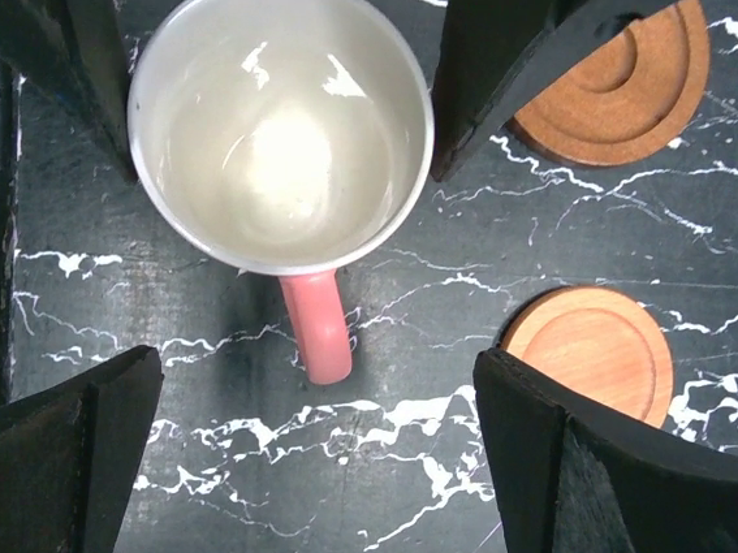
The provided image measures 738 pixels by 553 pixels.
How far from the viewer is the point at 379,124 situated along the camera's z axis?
0.559 feet

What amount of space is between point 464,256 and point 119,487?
0.186 m

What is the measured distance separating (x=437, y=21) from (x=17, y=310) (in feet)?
0.747

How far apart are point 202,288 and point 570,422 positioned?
0.187 metres

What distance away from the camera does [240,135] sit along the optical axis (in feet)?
0.567

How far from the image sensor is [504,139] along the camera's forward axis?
10.65 inches

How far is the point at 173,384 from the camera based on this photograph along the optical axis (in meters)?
0.243

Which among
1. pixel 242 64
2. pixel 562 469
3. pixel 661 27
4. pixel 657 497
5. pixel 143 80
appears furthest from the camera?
pixel 661 27

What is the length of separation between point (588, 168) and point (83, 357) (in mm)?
246

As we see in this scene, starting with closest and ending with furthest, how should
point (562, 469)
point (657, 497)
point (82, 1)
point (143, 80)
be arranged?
point (657, 497) → point (562, 469) → point (82, 1) → point (143, 80)

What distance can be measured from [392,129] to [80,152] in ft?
0.491

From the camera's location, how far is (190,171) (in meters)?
0.160

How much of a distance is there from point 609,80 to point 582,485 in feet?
0.789

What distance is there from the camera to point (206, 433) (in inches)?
9.66

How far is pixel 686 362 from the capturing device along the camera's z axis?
0.285 metres

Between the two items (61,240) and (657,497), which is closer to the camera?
(657,497)

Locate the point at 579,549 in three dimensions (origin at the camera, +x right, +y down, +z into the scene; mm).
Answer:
(32, 42, 86)

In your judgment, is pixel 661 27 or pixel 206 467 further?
pixel 661 27

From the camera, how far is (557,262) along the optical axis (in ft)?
0.900

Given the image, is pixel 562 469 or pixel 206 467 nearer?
pixel 562 469

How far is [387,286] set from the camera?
0.260m

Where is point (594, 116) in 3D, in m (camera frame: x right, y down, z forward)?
(0.105, -0.075, 0.269)

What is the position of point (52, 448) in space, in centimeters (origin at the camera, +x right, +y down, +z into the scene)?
(-5.3, 2.9, 9.2)
